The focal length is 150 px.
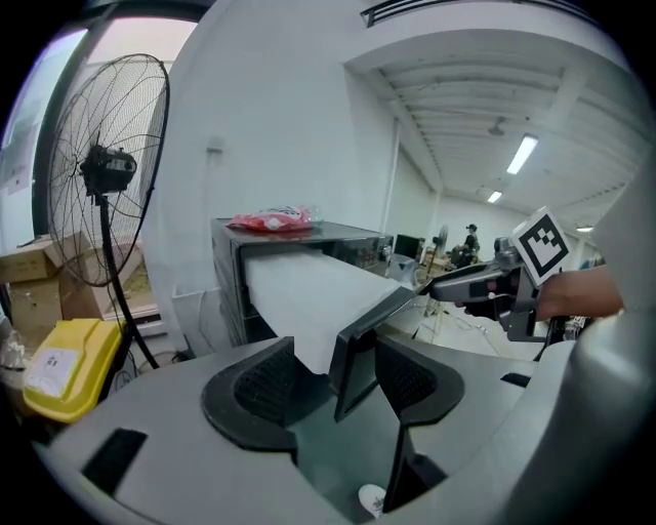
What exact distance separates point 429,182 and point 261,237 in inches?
201.55

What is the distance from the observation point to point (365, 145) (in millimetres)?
1405

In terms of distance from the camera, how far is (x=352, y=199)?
151.6 centimetres

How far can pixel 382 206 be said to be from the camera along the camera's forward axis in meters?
2.023

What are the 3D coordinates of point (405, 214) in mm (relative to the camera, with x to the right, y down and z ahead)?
(1504, -971, 2982)

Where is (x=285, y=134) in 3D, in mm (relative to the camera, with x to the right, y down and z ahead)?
(-315, -848, 847)

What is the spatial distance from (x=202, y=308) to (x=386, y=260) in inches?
35.40

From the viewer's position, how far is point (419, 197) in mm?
3472

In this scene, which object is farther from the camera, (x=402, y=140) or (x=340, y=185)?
(x=402, y=140)

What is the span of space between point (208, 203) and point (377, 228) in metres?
1.908

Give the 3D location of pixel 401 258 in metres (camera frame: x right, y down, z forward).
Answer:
(0.933, -0.037, 2.016)

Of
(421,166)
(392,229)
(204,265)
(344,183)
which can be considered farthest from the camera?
(421,166)

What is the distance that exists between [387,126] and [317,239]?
225.9cm

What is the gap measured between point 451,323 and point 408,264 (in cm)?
130.8

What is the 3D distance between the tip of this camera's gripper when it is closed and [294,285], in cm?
6.7

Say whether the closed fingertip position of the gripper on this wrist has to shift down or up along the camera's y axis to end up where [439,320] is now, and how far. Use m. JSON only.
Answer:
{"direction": "down", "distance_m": 0.831}

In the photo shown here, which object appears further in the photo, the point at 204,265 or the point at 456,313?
the point at 456,313

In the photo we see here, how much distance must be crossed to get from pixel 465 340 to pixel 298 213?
8.083 ft

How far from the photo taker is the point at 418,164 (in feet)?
9.510

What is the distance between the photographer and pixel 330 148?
3.716 feet

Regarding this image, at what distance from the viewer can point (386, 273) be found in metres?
0.654

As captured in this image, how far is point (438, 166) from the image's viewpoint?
125.95 inches

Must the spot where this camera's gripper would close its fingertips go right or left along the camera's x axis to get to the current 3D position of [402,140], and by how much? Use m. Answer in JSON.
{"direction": "right", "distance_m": 1.153}

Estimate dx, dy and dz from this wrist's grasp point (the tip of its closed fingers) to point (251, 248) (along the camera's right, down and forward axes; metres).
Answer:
(-0.141, -0.075, 0.129)

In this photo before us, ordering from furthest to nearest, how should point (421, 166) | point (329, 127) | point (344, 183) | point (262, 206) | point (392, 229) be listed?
point (421, 166), point (392, 229), point (344, 183), point (329, 127), point (262, 206)

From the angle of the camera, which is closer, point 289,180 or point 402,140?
point 289,180

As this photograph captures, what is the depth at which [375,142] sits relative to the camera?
4.951ft
